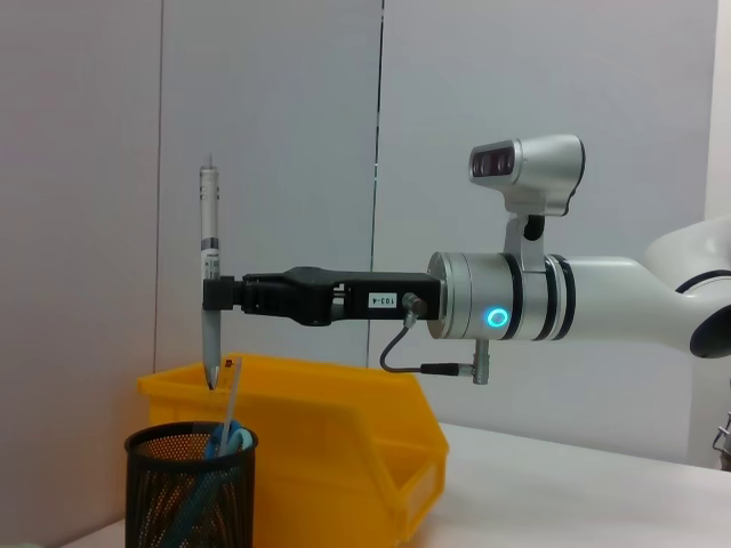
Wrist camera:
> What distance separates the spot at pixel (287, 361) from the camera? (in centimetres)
65 cm
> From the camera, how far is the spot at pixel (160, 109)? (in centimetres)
59 cm
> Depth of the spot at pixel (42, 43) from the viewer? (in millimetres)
484 mm
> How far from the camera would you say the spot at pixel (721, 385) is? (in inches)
85 in
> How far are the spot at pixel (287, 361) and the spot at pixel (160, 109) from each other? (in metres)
0.25 m
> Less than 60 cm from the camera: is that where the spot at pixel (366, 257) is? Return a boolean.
False
